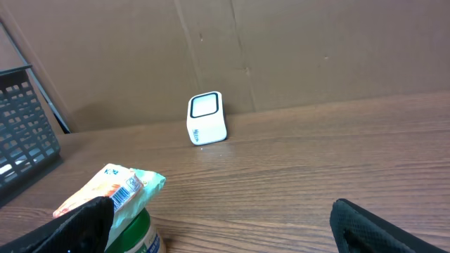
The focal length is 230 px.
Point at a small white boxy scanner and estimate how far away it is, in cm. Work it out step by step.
Location: (207, 128)
Opposite edges: (187, 121), (223, 115)
Size in the image = √((223 - 187)² + (121 - 115)²) = 36 px
Actual size ≈ 8.7 cm
Depth = focal length · actual size / size in the image = 230 · 8.7 / 36 = 55.6 cm
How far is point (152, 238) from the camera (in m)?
0.270
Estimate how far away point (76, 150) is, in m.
0.739
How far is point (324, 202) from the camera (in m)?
0.311
